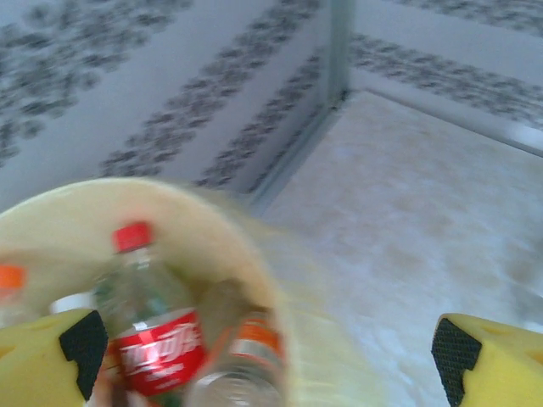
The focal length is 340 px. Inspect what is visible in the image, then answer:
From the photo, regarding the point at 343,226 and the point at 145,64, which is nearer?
the point at 145,64

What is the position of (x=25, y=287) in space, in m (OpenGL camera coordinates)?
(-0.195, -0.065, -0.267)

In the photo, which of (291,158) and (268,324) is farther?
(291,158)

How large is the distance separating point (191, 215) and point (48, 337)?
171 millimetres

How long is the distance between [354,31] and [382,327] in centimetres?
47.5

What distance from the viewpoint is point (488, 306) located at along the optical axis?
43.0 centimetres

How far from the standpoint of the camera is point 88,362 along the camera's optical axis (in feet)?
0.284

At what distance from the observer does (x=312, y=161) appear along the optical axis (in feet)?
1.900

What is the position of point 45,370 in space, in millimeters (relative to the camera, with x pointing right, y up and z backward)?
(-47, -35, -71)

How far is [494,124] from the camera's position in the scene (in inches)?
21.17

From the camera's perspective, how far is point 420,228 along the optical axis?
493mm

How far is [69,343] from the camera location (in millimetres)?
79

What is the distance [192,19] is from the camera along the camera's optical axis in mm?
332

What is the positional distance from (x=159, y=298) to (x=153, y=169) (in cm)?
18.1

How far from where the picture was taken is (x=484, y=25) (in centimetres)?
44.0

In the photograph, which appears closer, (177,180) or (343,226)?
(177,180)

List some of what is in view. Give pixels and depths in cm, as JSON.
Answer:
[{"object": "red-label bottle", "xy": [157, 339], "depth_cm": 24.1}]

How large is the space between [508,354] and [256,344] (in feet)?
0.542
